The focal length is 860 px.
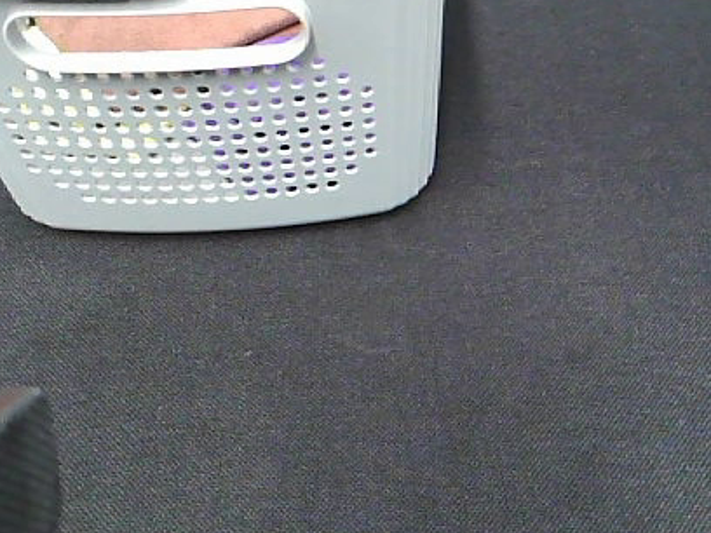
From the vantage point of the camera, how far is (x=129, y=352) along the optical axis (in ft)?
1.361

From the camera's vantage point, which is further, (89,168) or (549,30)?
(549,30)

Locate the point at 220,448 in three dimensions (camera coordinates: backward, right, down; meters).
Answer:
(-0.381, -0.058, 0.079)

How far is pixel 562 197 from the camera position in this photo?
1.477 ft

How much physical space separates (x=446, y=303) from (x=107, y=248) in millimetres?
179

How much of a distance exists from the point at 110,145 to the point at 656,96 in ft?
1.002

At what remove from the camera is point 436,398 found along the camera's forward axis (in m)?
0.387

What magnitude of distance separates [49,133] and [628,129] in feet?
0.996

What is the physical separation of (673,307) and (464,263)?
0.332 feet

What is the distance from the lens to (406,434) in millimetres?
378

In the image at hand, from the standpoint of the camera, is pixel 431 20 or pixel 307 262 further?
pixel 307 262

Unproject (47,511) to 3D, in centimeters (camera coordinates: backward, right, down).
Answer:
(-11.3, -3.9, 3.1)

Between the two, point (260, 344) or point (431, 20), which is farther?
point (260, 344)

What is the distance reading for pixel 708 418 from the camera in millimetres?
374

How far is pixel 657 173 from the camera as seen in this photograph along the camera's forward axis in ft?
1.498

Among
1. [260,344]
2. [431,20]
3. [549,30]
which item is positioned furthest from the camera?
[549,30]

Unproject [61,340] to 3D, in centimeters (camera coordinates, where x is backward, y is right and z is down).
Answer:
(-42.1, -14.0, 3.5)

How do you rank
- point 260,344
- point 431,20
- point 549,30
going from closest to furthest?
point 431,20, point 260,344, point 549,30

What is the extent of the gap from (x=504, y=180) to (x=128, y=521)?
0.816 feet

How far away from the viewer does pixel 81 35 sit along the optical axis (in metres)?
0.362

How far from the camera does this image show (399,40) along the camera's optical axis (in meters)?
0.352

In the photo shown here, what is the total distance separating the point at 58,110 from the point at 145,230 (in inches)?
3.60

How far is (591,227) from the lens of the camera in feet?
1.434
